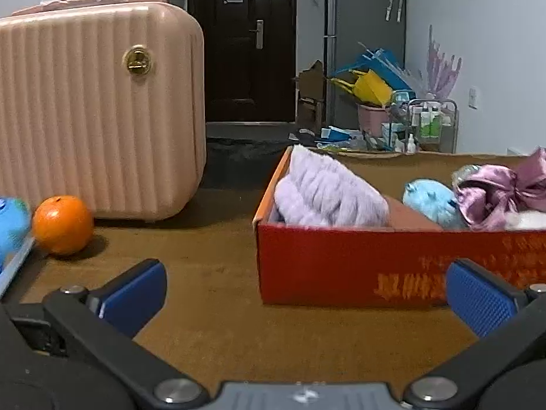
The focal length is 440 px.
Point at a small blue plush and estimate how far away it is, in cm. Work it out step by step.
Position in the image: (431, 203)
Edges: (407, 183), (466, 221)
Size in pixels = sqrt((466 - 407)^2 + (221 - 183)^2) = 70 px
Physical size ≈ 6.9 cm
Distance from the camera = focal length * physical size / size in pixels = 440 * 6.9 / 70 = 43.4 cm
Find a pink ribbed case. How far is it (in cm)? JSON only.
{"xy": [76, 115], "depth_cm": 41.1}
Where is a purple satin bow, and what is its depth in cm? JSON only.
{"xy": [516, 192], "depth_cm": 38.4}
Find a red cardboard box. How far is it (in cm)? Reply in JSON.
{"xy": [428, 262], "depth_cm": 30.5}
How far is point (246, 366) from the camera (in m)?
0.26
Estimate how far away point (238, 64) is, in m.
4.69
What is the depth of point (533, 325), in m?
0.08
